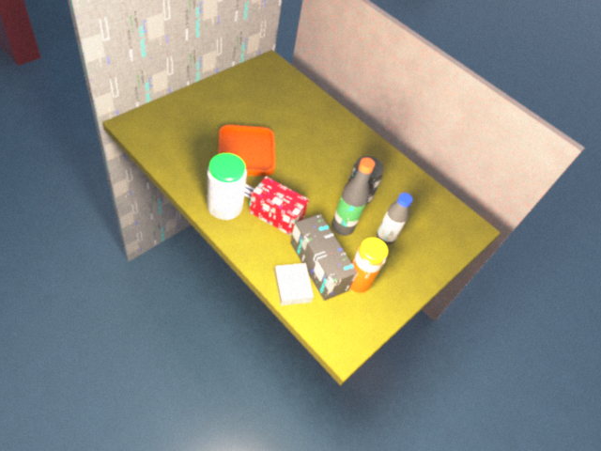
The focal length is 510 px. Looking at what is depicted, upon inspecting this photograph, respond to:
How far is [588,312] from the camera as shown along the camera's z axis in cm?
209.7

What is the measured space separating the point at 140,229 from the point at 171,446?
2.411 ft

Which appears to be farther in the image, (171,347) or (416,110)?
(171,347)

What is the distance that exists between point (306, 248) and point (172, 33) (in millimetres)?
674

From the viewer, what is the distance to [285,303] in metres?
1.100

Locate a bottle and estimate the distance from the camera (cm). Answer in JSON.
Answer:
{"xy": [353, 199], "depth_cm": 113.6}

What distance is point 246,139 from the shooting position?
138.2cm

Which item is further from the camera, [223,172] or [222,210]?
[222,210]

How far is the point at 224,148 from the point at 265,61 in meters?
0.413

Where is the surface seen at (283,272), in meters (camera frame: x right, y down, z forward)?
(-0.039, 0.105, 1.123)

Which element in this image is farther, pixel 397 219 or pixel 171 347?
pixel 171 347

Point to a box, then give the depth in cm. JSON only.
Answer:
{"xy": [293, 284], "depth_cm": 111.1}

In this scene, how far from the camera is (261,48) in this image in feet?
5.255

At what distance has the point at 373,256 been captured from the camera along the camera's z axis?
104.5 centimetres

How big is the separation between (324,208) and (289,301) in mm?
295

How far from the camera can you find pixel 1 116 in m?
2.207

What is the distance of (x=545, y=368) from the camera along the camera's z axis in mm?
1912

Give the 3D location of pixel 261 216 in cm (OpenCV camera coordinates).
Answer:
(-9.5, -2.2, 122.5)

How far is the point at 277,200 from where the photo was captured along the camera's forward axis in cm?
117.8

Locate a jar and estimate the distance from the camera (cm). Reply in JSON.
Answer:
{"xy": [225, 186], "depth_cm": 111.2}
